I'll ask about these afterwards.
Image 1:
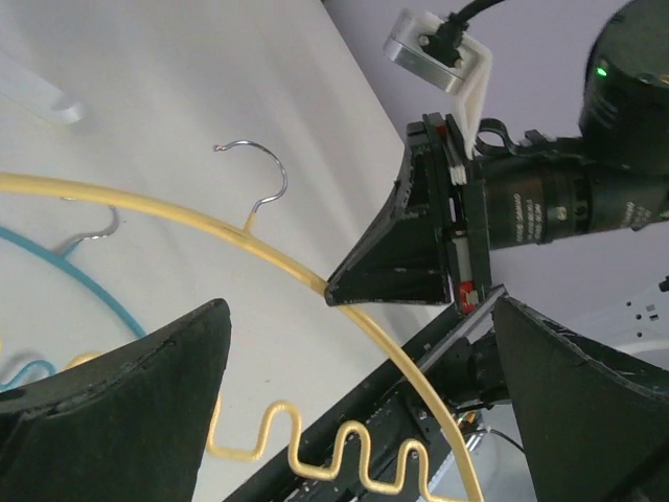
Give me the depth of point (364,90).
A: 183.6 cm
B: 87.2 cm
B: 87.2 cm
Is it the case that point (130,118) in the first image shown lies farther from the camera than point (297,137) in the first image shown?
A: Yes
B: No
B: No
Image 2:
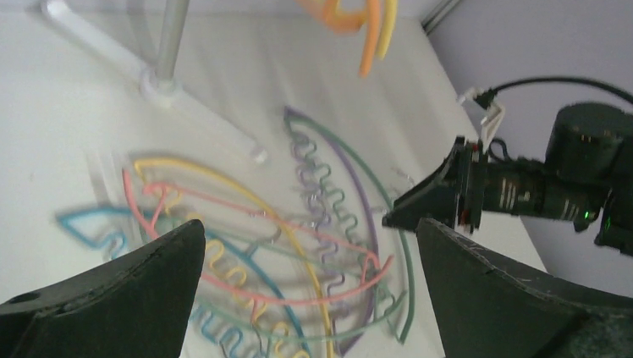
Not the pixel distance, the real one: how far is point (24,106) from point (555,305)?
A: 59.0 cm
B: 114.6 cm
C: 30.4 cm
A: 59.0 cm
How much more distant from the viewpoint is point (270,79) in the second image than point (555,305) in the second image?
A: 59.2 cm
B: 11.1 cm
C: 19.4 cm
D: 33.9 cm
A: 59.2 cm
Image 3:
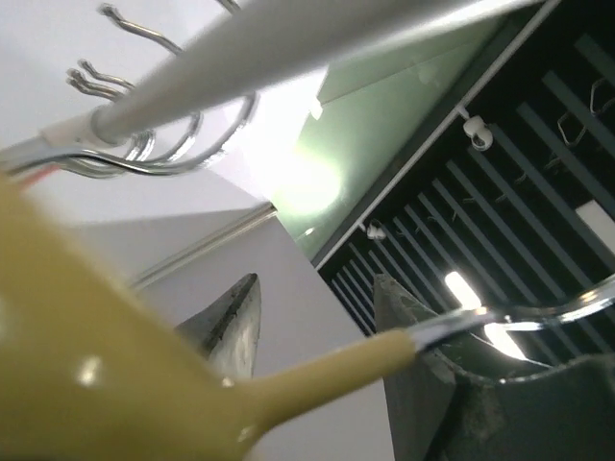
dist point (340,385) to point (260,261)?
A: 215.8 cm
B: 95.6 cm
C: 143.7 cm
B: 95.6 cm
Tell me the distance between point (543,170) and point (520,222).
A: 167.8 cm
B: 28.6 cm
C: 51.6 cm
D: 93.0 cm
B: 28.6 cm
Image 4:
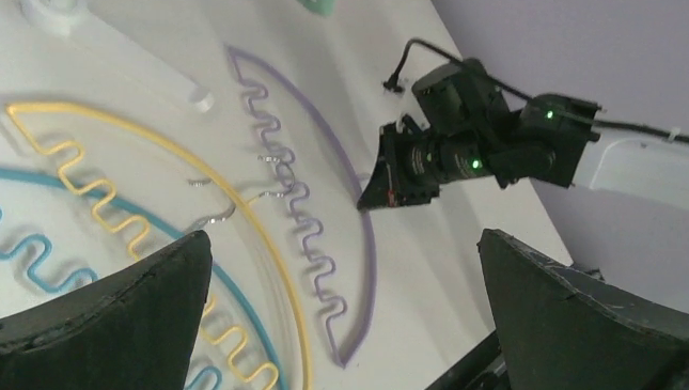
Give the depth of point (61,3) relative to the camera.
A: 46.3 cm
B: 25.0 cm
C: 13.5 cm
A: 46.3 cm
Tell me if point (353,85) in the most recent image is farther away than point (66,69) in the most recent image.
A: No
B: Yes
B: Yes
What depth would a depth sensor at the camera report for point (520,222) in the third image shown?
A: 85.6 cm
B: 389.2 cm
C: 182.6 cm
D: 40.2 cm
C: 182.6 cm
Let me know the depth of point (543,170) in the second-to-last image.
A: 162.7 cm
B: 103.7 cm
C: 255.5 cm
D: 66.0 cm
A: 162.7 cm
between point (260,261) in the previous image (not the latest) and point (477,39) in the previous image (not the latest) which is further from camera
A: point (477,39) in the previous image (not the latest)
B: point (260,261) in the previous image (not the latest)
A: point (477,39) in the previous image (not the latest)
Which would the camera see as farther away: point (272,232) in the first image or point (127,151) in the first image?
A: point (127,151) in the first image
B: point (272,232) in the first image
B: point (272,232) in the first image
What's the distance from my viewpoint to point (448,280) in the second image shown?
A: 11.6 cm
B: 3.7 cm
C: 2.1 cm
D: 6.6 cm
A: 11.6 cm
